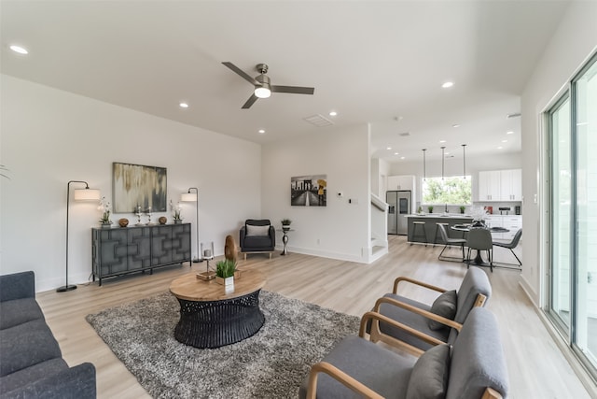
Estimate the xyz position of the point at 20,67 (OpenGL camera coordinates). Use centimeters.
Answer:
(-349, 165, -305)

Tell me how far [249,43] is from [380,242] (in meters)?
5.33

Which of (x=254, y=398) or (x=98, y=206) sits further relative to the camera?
(x=98, y=206)

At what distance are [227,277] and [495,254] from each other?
6535 mm

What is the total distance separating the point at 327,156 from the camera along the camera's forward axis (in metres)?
5.70

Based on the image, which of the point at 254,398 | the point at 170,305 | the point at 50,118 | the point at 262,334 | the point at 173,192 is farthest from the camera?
the point at 173,192

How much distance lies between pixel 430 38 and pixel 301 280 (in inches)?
141

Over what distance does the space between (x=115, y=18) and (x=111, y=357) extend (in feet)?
9.89

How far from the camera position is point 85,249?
3910 mm

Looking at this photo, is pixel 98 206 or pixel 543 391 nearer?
pixel 543 391

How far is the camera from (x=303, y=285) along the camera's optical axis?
3783 mm

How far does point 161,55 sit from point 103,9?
2.16 feet

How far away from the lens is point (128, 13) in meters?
2.18

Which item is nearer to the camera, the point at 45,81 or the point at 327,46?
the point at 327,46

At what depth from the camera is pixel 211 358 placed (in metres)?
2.05

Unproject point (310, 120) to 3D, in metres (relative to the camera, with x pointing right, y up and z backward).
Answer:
(0.24, 1.61, -4.93)

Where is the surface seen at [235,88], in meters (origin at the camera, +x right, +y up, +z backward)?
(-0.91, 1.61, -3.53)

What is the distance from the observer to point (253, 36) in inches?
97.3

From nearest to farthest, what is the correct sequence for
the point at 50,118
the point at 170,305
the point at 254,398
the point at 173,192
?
the point at 254,398 → the point at 170,305 → the point at 50,118 → the point at 173,192

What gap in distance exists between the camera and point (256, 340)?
90.5 inches

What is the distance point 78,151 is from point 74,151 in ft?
0.18

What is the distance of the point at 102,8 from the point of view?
2125 mm

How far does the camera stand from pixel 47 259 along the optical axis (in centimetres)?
356
